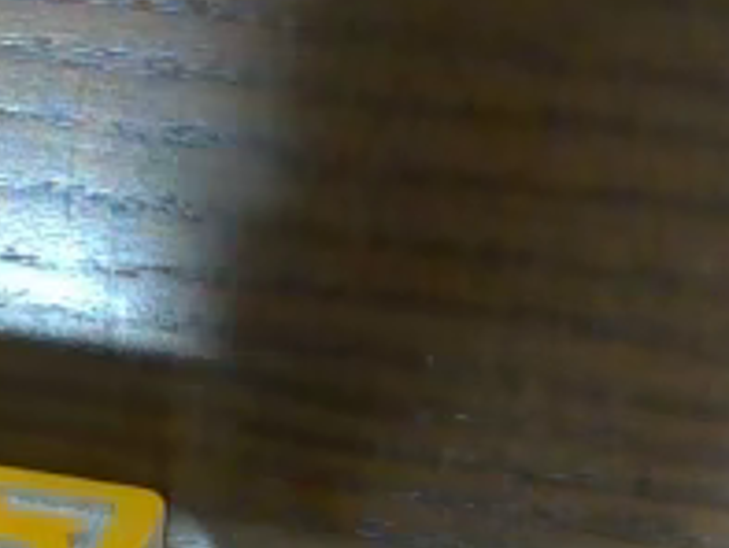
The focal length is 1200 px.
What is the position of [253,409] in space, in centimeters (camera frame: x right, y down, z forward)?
(-1.0, 1.1, 10.2)

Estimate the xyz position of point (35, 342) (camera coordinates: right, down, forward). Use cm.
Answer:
(-2.9, 0.6, 10.1)

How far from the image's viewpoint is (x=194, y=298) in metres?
0.100

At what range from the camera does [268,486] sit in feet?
0.341

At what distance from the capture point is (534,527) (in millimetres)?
104

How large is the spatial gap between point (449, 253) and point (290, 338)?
15 millimetres

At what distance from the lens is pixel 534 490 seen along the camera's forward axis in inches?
4.06

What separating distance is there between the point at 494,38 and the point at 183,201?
0.092 ft

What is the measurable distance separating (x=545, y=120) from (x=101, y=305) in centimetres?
3.9

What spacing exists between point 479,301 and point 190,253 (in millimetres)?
24

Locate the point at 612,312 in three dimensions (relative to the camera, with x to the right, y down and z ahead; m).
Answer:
(0.019, 0.003, 0.099)

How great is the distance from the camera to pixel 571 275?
9.8 cm

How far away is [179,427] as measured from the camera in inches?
4.05

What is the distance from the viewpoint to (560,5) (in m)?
0.093

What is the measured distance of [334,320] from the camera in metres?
0.100

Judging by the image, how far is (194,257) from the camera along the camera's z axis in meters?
0.099
